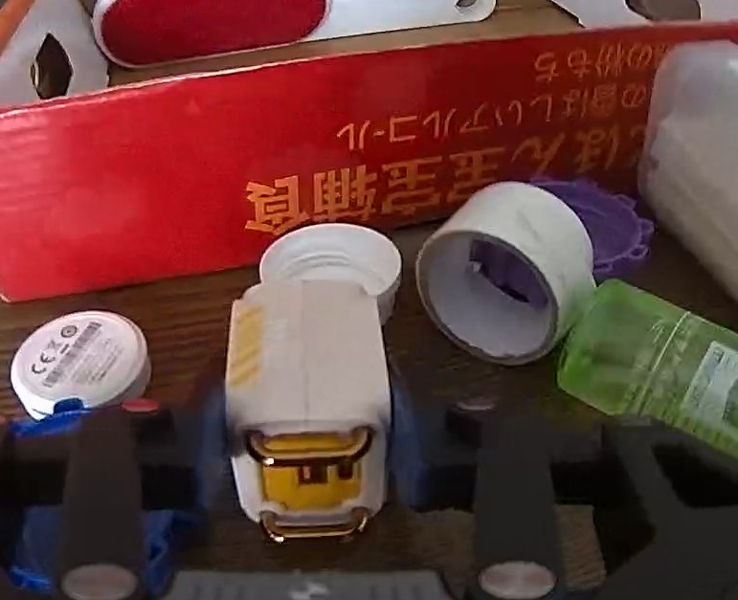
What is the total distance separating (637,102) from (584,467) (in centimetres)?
16.7

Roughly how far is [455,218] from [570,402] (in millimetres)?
57

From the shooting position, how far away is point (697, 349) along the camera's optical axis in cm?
15.5

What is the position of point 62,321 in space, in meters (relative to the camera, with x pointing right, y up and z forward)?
(-0.089, -0.008, 0.197)

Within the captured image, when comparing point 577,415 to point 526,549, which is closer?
point 526,549

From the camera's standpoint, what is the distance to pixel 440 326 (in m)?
0.198

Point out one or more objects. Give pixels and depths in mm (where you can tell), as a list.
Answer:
- green bottle (727,385): 147 mm
- tape roll (509,270)
- red-and-white lint brush (221,10): 349 mm
- white disc (77,357): 186 mm
- red cardboard box (145,173): 196 mm

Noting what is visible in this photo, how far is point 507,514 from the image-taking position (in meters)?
0.078

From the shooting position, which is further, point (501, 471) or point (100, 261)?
point (100, 261)

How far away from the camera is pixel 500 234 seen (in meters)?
0.171

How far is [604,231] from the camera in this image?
20.6cm

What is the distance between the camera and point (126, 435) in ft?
0.303

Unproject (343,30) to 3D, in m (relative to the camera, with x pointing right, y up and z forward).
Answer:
(-0.013, 0.152, 0.384)

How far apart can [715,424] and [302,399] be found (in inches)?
3.61

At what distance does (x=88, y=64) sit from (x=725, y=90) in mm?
288

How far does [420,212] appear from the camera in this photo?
23.2 centimetres

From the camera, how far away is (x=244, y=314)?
0.490 ft
